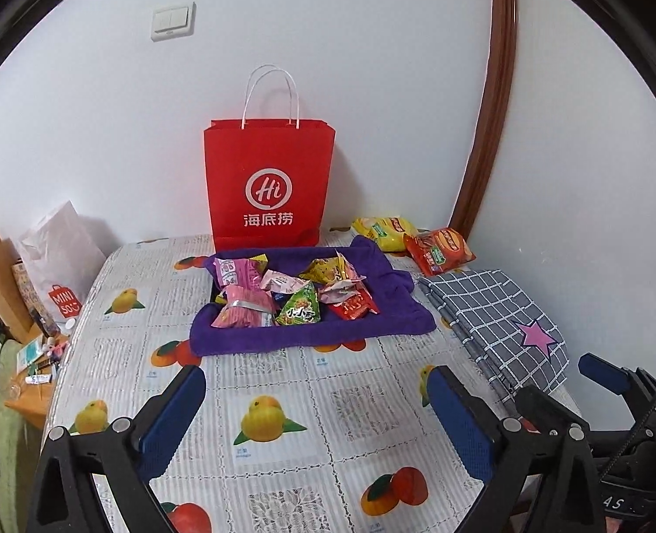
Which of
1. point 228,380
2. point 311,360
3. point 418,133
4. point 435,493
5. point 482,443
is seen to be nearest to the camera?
point 482,443

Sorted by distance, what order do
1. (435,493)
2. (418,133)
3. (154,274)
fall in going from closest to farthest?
(435,493), (154,274), (418,133)

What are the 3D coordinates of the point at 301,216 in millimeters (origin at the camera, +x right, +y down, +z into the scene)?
(-53, -100, 533)

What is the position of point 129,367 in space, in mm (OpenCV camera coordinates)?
(-289, 140, 291)

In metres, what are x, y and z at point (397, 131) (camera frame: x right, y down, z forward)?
(0.174, -0.338, 0.596)

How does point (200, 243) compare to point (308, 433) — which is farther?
point (200, 243)

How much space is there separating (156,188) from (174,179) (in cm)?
5.0

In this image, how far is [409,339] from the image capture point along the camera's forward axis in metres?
0.417

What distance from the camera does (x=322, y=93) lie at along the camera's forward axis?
1.631ft

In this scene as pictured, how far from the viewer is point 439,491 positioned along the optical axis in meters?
0.212

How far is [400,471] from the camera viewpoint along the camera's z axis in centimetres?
23.5

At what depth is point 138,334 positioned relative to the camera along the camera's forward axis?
0.342 meters

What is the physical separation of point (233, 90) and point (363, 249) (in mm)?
440

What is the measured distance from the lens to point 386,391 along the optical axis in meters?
0.334

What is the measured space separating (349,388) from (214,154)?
1.394 ft

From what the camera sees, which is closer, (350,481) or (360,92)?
(350,481)

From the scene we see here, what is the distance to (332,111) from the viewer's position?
52.9 centimetres

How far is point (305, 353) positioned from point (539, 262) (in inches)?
24.49

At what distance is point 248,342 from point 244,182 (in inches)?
10.95

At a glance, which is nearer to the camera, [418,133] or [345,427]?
[345,427]

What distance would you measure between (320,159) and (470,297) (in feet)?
1.301

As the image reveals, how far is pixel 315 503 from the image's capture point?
0.198m

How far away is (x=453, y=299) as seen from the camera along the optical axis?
18.27 inches
